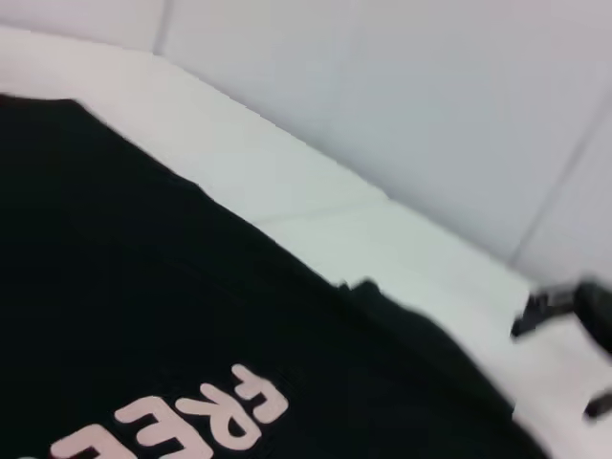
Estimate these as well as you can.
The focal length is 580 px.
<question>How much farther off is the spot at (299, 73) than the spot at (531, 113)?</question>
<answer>6.2 inches</answer>
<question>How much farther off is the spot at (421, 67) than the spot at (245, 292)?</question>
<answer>15.6 inches</answer>
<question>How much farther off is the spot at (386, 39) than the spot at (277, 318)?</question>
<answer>16.8 inches</answer>
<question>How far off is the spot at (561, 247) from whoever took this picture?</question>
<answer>32.0 inches</answer>
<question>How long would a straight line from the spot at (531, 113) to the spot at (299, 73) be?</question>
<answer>14.4 inches</answer>
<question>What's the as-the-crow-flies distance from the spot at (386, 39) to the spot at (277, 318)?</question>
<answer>22.7 inches</answer>
